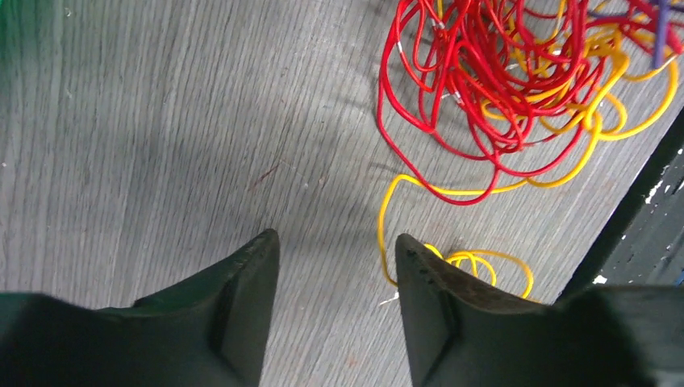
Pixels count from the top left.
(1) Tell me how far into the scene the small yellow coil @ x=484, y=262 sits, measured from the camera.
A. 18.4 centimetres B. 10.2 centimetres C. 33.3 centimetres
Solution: A.
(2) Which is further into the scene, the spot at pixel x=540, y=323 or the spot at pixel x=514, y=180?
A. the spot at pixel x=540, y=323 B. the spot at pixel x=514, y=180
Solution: B.
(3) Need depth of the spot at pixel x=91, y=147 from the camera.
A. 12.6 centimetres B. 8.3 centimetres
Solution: A.
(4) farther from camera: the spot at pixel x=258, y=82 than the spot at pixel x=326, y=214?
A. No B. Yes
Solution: A.
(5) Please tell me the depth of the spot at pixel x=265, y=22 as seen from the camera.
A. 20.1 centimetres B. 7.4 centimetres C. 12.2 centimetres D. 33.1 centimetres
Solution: C.
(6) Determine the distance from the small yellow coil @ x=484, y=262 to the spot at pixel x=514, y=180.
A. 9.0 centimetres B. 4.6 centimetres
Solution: B.
